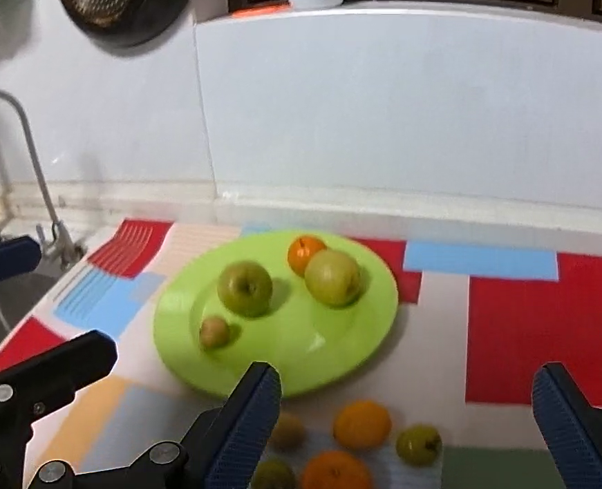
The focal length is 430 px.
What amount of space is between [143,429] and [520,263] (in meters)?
0.370

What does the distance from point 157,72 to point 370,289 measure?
13.44 inches

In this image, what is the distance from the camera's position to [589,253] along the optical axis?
36.4 centimetres

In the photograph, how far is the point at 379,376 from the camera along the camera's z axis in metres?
0.306

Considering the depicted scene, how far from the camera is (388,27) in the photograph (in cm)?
34.4

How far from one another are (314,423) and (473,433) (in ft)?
0.357

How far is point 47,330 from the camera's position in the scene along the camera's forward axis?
1.276 feet

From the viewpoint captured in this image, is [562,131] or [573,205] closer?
[562,131]

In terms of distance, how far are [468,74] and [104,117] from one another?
44.6 centimetres

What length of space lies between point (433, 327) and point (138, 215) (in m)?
0.410

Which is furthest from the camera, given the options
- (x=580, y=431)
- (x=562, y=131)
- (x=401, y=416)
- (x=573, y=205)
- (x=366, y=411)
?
(x=573, y=205)

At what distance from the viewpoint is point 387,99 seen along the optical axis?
38.1 centimetres

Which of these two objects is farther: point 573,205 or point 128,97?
point 128,97

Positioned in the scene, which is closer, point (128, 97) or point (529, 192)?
point (529, 192)

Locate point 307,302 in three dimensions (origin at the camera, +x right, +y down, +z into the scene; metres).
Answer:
(0.006, 0.052, 0.382)

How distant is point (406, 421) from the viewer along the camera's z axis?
268 millimetres

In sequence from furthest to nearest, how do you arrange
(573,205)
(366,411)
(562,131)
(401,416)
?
(573,205) → (562,131) → (401,416) → (366,411)

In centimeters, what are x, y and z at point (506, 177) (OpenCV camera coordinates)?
(19.9, -6.7, 37.9)

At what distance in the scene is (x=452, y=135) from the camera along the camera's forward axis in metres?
0.377

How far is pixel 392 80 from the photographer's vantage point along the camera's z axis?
36.9 centimetres

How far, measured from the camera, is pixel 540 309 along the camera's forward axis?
33.1 cm

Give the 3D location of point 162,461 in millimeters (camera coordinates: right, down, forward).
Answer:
(-31, 43, 77)

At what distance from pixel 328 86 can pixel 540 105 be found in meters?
0.203
